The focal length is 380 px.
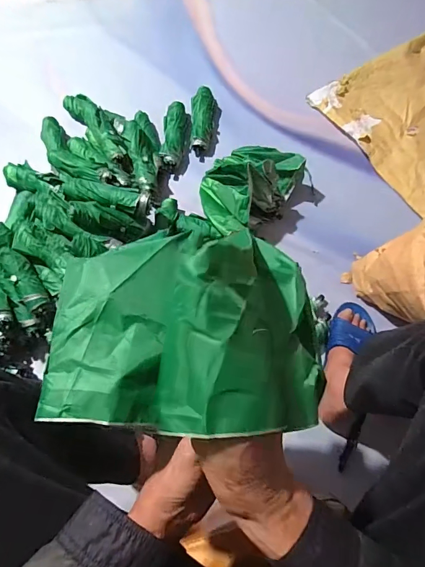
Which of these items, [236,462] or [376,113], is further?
[376,113]

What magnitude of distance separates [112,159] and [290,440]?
79.4 centimetres

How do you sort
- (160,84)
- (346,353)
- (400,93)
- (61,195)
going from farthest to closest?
(160,84), (400,93), (61,195), (346,353)

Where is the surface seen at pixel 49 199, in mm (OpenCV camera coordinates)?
(-382, -197, 898)

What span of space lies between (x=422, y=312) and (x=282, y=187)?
44.5 cm

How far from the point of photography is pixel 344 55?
1424 mm

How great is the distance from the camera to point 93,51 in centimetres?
131.1

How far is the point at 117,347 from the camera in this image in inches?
13.20

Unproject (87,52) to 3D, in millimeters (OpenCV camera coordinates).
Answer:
(-428, -791, 1315)

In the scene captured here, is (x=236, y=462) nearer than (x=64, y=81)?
Yes

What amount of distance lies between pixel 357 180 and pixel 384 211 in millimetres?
110

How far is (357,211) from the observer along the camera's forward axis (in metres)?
1.015

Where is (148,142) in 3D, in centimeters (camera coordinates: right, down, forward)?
(-16.7, -36.9, 100.8)

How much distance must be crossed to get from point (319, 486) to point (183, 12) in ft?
4.493

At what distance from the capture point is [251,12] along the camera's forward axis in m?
1.369

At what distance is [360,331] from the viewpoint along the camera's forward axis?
86.7cm

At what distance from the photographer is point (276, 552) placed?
0.916 ft

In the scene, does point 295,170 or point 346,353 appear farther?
point 295,170

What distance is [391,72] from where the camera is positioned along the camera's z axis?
1.152m

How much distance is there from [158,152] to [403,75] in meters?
0.773

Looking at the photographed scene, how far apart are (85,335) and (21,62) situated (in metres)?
1.404

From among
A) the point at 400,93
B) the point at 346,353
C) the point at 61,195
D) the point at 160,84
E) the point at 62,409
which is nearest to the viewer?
the point at 62,409

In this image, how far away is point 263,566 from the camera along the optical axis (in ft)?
1.562
